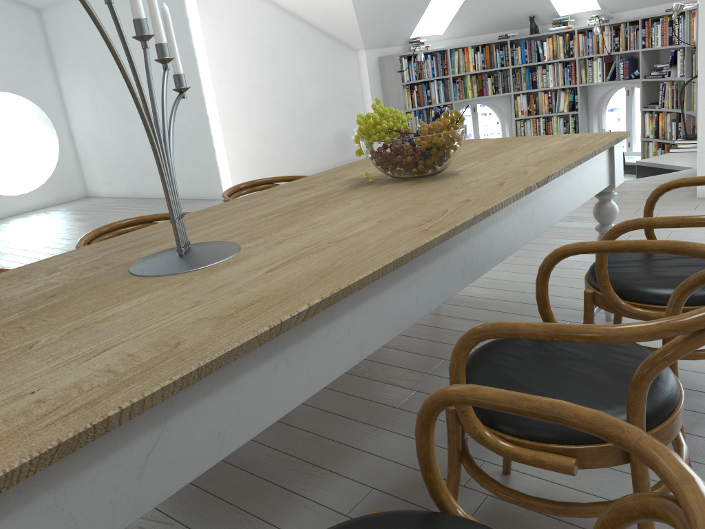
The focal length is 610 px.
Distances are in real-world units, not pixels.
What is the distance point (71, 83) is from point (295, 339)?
28.2 feet

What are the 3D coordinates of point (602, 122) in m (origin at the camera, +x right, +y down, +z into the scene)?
(3.73, -1.85, 9.13)

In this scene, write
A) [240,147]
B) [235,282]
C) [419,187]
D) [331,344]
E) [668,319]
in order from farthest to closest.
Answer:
[240,147] > [419,187] > [235,282] > [331,344] > [668,319]

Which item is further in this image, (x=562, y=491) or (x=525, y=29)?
(x=525, y=29)

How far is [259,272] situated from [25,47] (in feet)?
28.3

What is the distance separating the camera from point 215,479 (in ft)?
6.36

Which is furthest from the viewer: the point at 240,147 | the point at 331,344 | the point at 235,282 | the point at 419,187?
the point at 240,147

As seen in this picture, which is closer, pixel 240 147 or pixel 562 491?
pixel 562 491

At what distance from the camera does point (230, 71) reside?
680 centimetres

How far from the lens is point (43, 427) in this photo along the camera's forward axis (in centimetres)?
76

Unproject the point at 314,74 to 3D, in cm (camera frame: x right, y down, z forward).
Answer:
(-49, -221, 783)

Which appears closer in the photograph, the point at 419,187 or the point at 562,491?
the point at 562,491

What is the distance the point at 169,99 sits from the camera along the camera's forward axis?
282 inches

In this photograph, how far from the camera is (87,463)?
79 cm

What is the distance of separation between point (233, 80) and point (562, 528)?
617 cm

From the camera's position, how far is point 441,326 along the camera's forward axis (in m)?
2.82

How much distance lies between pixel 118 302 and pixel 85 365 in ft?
0.96

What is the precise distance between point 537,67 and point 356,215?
8.23 m

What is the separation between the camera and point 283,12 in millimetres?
7353

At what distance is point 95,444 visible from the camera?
0.80 meters

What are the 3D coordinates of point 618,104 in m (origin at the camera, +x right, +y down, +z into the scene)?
(11.85, -6.31, 27.18)

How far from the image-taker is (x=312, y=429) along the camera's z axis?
214cm

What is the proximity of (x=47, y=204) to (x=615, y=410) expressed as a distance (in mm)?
8923
